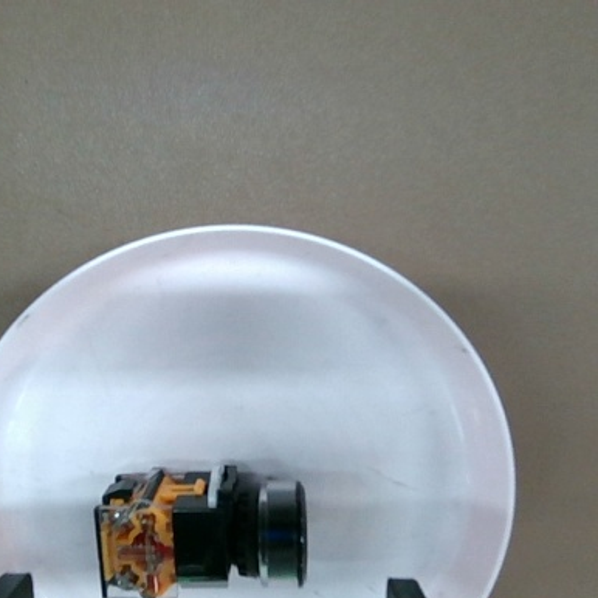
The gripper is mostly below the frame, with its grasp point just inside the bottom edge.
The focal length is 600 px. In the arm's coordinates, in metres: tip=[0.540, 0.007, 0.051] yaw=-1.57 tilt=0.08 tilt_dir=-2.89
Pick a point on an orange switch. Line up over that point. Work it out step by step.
Orange switch: pixel (197, 532)
Where the gripper would land: (217, 548)
Error right in the image ≈ -0.006 m
Error up in the image ≈ 0.006 m
Image right, in the arm's axes = (cos(yaw), sin(yaw)) = (cos(-1.57), sin(-1.57)) = (0.001, -1.000)
Image up, in the arm's axes = (-sin(yaw), cos(yaw)) = (1.000, 0.001)
Move = error right * image right + error up * image up = -0.006 * (0.001, -1.000) + 0.006 * (1.000, 0.001) = (0.006, 0.006) m
New position = tip + move = (0.540, 0.007) + (0.006, 0.006) = (0.546, 0.013) m
Length of the move = sqrt(0.006^2 + 0.006^2) = 0.008 m
Lined up to begin with (within 0.02 m)? 0.008 < 0.02, so yes
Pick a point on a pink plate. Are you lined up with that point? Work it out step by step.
Pink plate: pixel (220, 310)
Where the gripper would land: (217, 548)
Error right in the image ≈ 0.002 m
Error up in the image ≈ 0.072 m
Image right, in the arm's axes = (cos(yaw), sin(yaw)) = (cos(-1.57), sin(-1.57)) = (0.001, -1.000)
Image up, in the arm's axes = (-sin(yaw), cos(yaw)) = (1.000, 0.001)
Move = error right * image right + error up * image up = 0.002 * (0.001, -1.000) + 0.072 * (1.000, 0.001) = (0.072, -0.002) m
New position = tip + move = (0.540, 0.007) + (0.072, -0.002) = (0.612, 0.005) m
Length of the move = sqrt(0.072^2 + (-0.002)^2) = 0.072 m
Lined up (within 0.02 m)? 0.072 >= 0.02, so no
